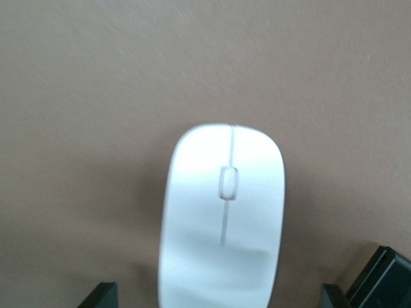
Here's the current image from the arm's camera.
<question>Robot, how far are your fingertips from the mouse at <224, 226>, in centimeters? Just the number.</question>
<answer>3.1</answer>
